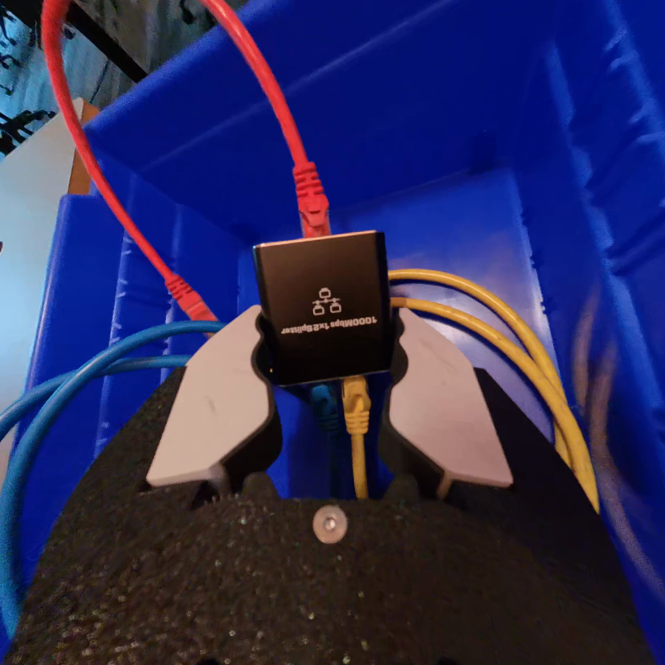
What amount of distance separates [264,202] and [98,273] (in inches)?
3.87

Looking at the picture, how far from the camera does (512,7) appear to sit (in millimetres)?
93

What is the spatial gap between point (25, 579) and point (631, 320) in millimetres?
215

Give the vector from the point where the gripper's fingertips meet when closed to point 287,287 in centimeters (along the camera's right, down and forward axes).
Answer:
(-1.7, -0.6, -3.6)

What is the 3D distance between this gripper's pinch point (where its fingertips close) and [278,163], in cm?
8.6

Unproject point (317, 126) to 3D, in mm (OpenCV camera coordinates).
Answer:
(-7, -98, 132)

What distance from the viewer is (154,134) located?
13.4cm

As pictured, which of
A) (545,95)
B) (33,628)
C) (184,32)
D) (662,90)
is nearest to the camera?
(33,628)

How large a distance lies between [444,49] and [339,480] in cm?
18.3

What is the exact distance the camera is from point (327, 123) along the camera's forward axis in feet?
0.43

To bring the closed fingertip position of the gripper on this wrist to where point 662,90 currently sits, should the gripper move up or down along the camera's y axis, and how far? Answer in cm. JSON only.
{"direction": "up", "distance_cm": 4.4}

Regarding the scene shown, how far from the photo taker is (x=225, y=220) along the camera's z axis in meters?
0.19

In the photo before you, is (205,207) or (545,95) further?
(205,207)

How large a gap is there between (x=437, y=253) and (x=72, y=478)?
201 millimetres

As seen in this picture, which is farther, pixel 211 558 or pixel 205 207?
pixel 205 207

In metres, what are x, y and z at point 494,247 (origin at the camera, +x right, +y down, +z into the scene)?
(0.084, -0.044, 0.144)

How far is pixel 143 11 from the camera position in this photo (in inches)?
77.15

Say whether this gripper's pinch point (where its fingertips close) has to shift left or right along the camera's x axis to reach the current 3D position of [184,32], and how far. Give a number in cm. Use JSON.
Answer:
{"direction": "left", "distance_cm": 92.6}

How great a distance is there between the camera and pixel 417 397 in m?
0.08

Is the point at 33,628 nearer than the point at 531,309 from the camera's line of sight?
Yes

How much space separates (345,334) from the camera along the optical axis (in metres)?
0.11

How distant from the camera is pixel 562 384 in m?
0.12

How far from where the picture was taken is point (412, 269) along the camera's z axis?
152 millimetres

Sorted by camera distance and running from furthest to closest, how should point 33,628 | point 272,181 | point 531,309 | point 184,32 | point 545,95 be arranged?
point 184,32
point 272,181
point 531,309
point 545,95
point 33,628

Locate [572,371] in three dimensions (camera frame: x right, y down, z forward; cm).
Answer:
(9.6, 1.5, 11.2)

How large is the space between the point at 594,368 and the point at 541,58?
0.380 ft
